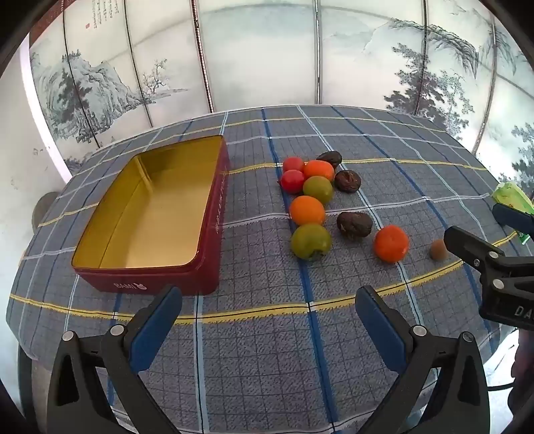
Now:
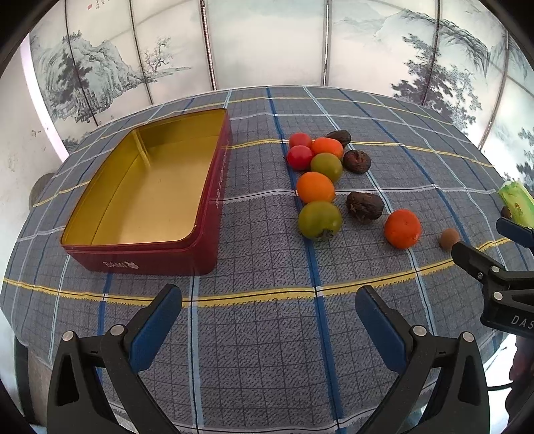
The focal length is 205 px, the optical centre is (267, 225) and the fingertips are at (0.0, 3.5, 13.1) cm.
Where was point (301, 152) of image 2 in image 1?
[294, 176]
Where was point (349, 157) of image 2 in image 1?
[340, 177]
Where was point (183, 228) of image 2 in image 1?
[187, 253]
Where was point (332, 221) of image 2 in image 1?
[322, 242]
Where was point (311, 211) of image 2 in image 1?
[303, 233]
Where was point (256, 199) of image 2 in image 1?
[253, 223]
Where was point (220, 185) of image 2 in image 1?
[219, 211]
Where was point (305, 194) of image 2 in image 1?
[297, 217]
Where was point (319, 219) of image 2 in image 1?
[311, 240]
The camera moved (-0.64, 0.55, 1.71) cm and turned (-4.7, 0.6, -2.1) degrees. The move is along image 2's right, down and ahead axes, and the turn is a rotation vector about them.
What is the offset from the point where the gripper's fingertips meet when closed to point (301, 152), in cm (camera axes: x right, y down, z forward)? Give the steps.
Match in image 1: (294, 176)
Lens distortion: small
With the camera's turn undone = (294, 176) rotated by (4.7, -0.6, 2.1) degrees = (295, 159)
Shift in y = 159 − 152 = 7 px, too small to triangulate
Estimated depth ≈ 22.1 cm
Right of the camera ≈ 3.9 cm
Down from the camera ≈ -8.3 cm
From the fingertips = (right, down, depth) − fingertips = (3.9, -8.3, 22.1) − (0.0, 3.5, 13.1) = (3.9, -11.8, 9.0) cm
If I closed now, would that point be between the fingertips? no
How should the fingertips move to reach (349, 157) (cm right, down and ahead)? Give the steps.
Match in image 1: (340, 177)
Lens distortion: too large to triangulate
Estimated depth ≈ 23.0 cm
Right of the camera ≈ 10.2 cm
Down from the camera ≈ -8.5 cm
From the fingertips = (right, down, depth) − fingertips = (10.2, -8.5, 23.0) − (0.0, 3.5, 13.1) = (10.2, -12.0, 9.9) cm
If I closed now, would that point be between the fingertips? no
